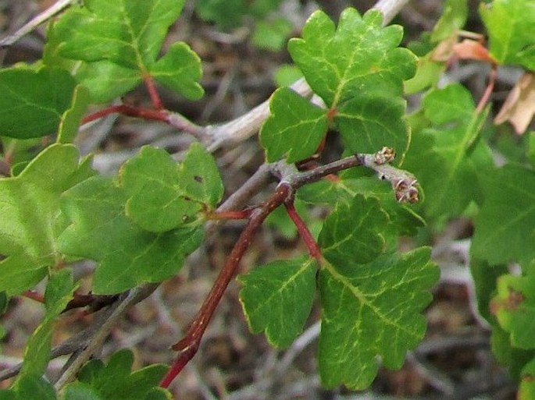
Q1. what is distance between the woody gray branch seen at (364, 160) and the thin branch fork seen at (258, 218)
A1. 0.022 metres.

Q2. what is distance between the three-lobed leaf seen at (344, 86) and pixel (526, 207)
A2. 0.062 metres.

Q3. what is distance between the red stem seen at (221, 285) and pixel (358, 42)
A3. 0.053 metres.

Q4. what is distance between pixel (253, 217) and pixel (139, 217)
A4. 0.021 metres.

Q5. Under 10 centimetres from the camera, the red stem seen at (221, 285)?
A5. No.

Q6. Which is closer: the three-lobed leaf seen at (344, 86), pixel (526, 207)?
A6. The three-lobed leaf seen at (344, 86).

